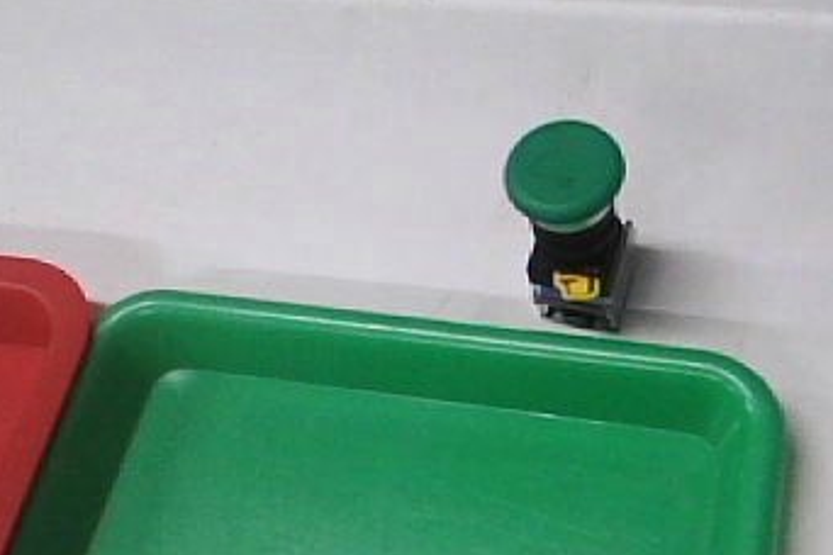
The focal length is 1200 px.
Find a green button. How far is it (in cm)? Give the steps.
Location: (563, 166)
Endpoints: (523, 213), (604, 132)
Apparent size = √((604 - 523)² + (213 - 132)²) = 115 px
Real size ≈ 3.7 cm
Distance = focal length × real size / apparent size = 1200 × 3.7 / 115 = 38.6 cm
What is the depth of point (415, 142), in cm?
48.5
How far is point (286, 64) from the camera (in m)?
0.516
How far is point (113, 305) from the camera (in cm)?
43.6
